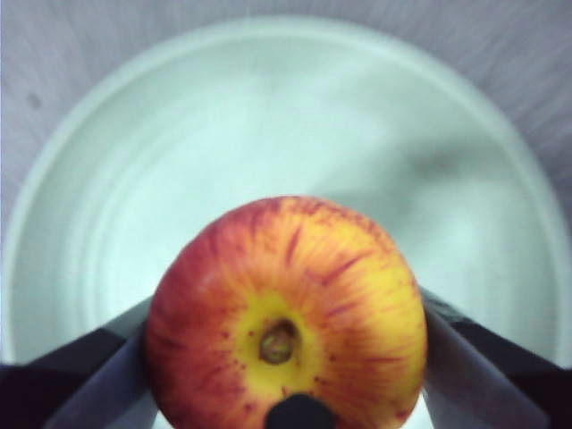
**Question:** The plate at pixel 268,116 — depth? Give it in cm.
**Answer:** That's 18.1cm.

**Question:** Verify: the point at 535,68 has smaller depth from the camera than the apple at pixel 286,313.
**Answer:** No.

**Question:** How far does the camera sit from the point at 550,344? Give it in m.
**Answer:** 0.160m or so.

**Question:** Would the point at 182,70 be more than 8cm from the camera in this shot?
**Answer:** Yes.

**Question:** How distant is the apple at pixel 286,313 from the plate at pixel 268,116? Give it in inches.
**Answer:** My estimate is 4.5in.

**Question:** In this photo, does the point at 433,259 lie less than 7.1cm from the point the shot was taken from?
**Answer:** No.

